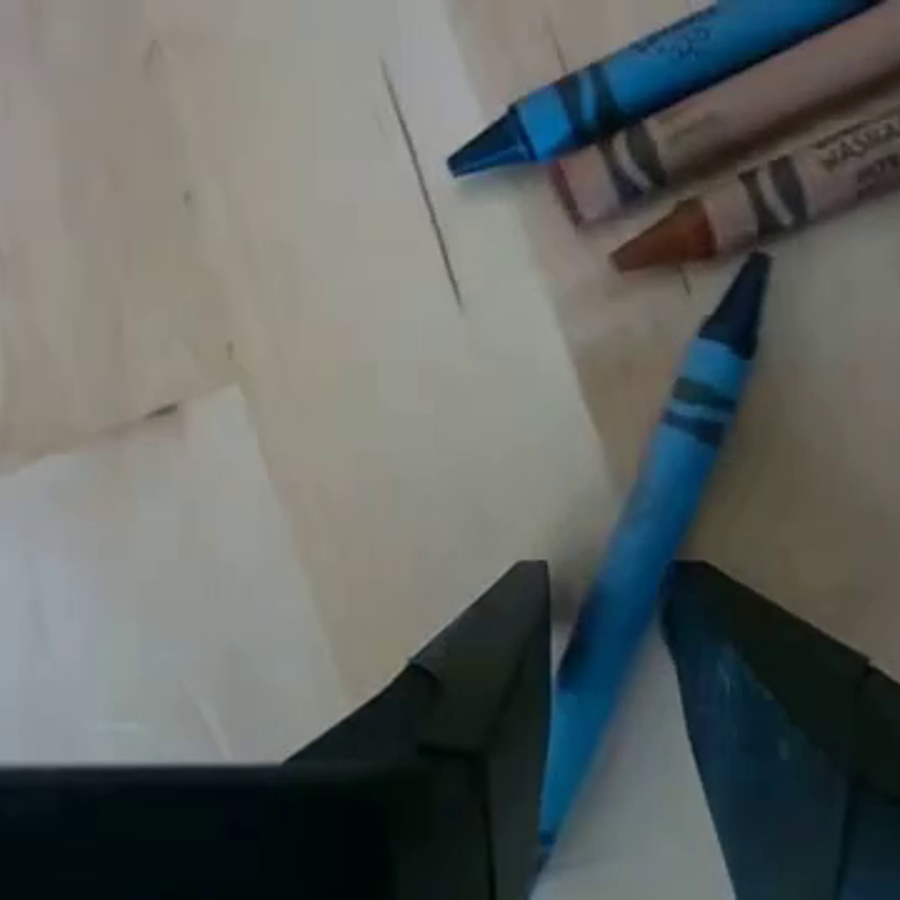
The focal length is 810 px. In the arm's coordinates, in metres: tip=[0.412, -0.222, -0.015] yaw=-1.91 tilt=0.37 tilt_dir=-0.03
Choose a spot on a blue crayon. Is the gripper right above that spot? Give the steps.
Blue crayon: pixel (651, 511)
Where the gripper would land: (619, 598)
Error right in the picture ≈ 0.005 m
Error up in the picture ≈ 0.013 m
Picture right, in the arm's axes = (cos(yaw), sin(yaw)) = (cos(-1.91), sin(-1.91)) = (-0.333, -0.943)
Picture up, in the arm's axes = (-sin(yaw), cos(yaw)) = (0.943, -0.333)
Move = error right × picture right + error up × picture up = 0.005 × (-0.333, -0.943) + 0.013 × (0.943, -0.333) = (0.011, -0.009) m
Goal = tip + move = (0.412, -0.222) + (0.011, -0.009) = (0.423, -0.231) m
Distance to move = √(0.011² + (-0.009)²) = 0.014 m
Lined up (within 0.02 m)? 0.014 < 0.02, so yes
